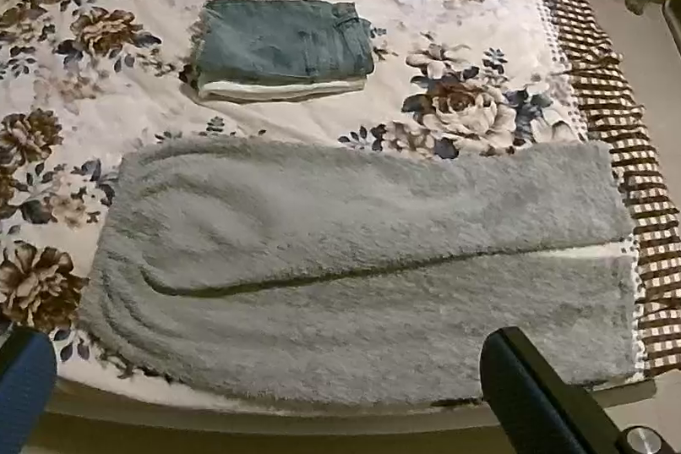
> Please estimate the real-world length of the folded blue denim jeans, taking its longest visible dimension.
9.7 inches
> which of the folded blue denim jeans and the fluffy grey fleece pants does the camera see from farther away
The folded blue denim jeans
> How far is the quilted floral cotton bedspread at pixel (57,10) from where the picture was taken?
33.6 inches
